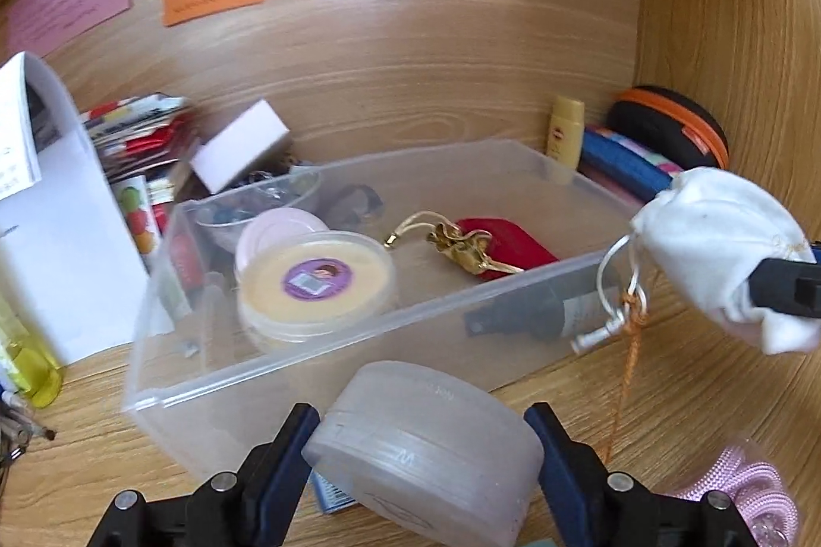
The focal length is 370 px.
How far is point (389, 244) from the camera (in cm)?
27.5
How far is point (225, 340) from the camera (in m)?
0.205
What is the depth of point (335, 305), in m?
0.132
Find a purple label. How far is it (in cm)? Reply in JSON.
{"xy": [318, 278], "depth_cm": 14.4}
